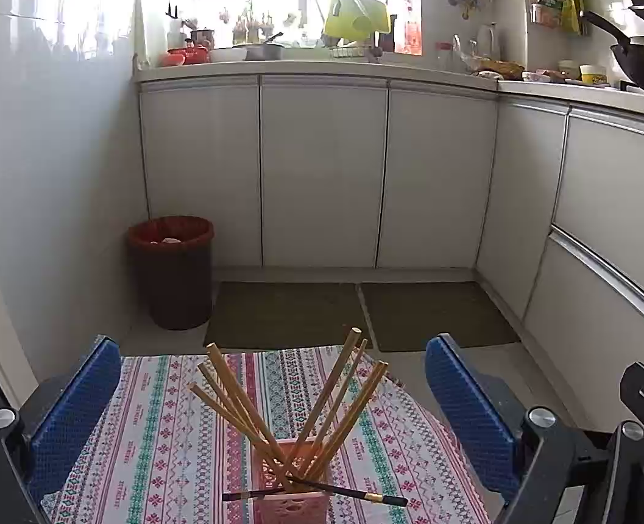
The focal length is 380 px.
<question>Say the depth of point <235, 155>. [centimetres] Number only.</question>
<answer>112.4</answer>
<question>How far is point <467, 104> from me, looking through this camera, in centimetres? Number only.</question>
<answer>109.0</answer>
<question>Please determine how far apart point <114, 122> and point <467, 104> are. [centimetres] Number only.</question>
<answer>109.1</answer>
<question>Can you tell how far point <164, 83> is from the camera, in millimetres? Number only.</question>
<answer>1002</answer>
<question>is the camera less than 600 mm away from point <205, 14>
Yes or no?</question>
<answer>no</answer>
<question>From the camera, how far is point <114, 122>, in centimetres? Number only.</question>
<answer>87.8</answer>
